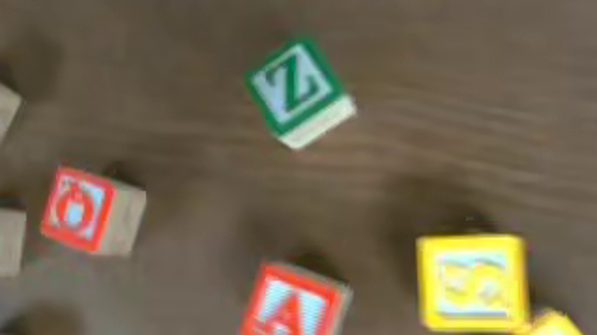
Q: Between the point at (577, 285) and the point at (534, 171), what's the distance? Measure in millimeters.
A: About 43 millimeters, straight-line.
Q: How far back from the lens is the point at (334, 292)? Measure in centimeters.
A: Estimated at 21.8 centimeters.
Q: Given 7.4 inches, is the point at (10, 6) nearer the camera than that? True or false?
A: false
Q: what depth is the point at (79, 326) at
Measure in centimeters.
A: I'd estimate 26.8 centimeters.
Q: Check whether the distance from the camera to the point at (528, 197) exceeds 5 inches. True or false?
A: true
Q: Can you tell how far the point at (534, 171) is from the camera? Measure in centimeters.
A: Around 24.1 centimeters.
